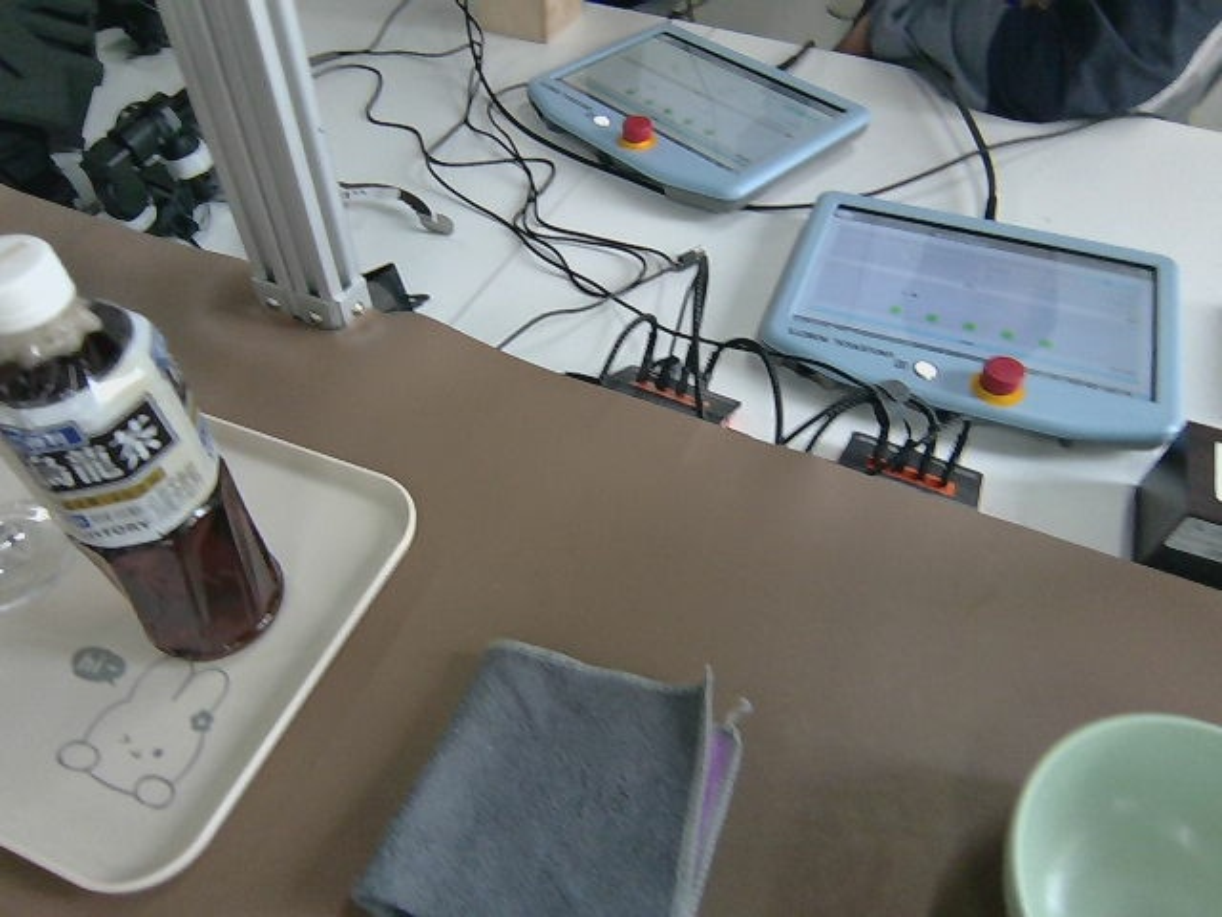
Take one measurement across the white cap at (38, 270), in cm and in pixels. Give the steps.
Real size ≈ 2.9 cm
Endpoints: (38, 239), (38, 323)
Apparent size = 323 − 239 = 84 px
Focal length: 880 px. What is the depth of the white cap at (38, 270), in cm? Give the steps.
Distance from the camera = focal length × real size / apparent size = 880 × 2.9 / 84 = 30.4 cm
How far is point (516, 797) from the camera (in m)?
0.37
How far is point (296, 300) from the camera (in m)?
0.55
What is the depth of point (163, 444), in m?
0.33
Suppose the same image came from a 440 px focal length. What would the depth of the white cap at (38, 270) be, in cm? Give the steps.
Distance from the camera = focal length × real size / apparent size = 440 × 2.9 / 84 = 15.2 cm
